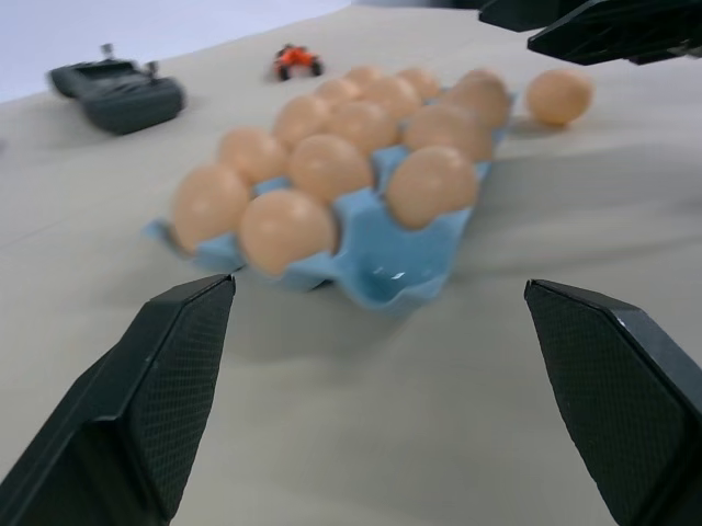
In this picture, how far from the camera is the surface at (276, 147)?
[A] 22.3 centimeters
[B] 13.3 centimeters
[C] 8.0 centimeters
A
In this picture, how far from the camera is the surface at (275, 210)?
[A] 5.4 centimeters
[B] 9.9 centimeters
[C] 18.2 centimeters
C
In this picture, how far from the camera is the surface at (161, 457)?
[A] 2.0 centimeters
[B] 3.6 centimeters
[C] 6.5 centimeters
C
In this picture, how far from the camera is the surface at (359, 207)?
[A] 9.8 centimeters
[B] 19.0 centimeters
B
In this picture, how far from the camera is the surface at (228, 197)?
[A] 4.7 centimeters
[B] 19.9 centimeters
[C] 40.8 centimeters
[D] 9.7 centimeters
B
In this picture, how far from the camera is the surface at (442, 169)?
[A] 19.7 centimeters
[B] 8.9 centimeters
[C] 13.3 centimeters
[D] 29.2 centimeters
A
